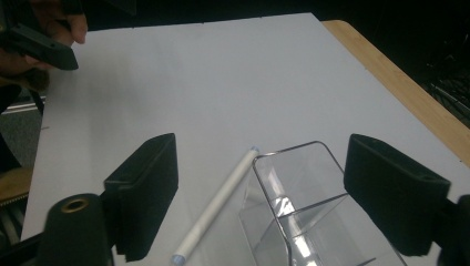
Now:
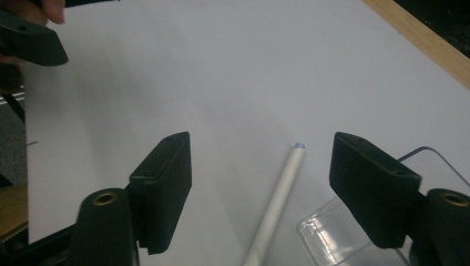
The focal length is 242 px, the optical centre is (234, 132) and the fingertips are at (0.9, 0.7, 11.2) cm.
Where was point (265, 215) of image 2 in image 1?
[212, 199]
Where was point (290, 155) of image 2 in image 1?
[245, 156]
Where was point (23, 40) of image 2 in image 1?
[52, 52]
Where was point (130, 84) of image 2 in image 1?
[130, 93]
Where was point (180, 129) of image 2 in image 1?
[163, 130]
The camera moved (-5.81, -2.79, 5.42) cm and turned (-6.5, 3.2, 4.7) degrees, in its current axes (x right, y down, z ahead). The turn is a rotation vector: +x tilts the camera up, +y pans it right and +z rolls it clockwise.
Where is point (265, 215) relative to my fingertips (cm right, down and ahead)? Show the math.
Match in image 1: (212, 199)
Lens distortion: small
Without the rotation = (212, 199) rotated by (6.5, -3.2, -4.7) degrees = (203, 173)
Parallax in x = 203 − 265 = -62 px
Pixels from centre = 203 − 234 = -31 px
Depth = (focal length × move right − pixels from centre × move ahead) ÷ parallax = (242 × (-5.81) − (-31) × 5.42) ÷ (-62) = (-1406.02 − (-168.02)) ÷ (-62) = -1238 ÷ (-62) = 20.0 cm
Right of the camera = (x − centre x) × depth ÷ focal length = (265 − 234) × 20.0 ÷ 242 = 2.6 cm
Down from the camera = (y − centre y) × depth ÷ focal length = (215 − 132) × 20.0 ÷ 242 = 6.9 cm
From the fingertips = (right, down, depth) − fingertips = (2.6, 6.9, 20.0) − (0.9, 0.7, 11.2) = (1.7, 6.2, 8.8) cm
Between the fingers? no
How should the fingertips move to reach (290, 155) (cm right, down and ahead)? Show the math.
Match in image 1: (245, 156)
Lens distortion: small
Without the rotation = (245, 156) rotated by (6.5, -3.2, -4.7) degrees = (232, 128)
Parallax in x = 232 − 290 = -58 px
Pixels from centre = 232 − 234 = -2 px
Depth = (focal length × move right − pixels from centre × move ahead) ÷ parallax = (242 × (-5.81) − (-2) × 5.42) ÷ (-58) = (-1406.02 − (-10.84)) ÷ (-58) = -1395.18 ÷ (-58) = 24.1 cm
Right of the camera = (x − centre x) × depth ÷ focal length = (290 − 234) × 24.1 ÷ 242 = 5.6 cm
Down from the camera = (y − centre y) × depth ÷ focal length = (155 − 132) × 24.1 ÷ 242 = 2.3 cm
From the fingertips = (right, down, depth) − fingertips = (5.6, 2.3, 24.1) − (0.9, 0.7, 11.2) = (4.7, 1.6, 12.9) cm
Between the fingers? no
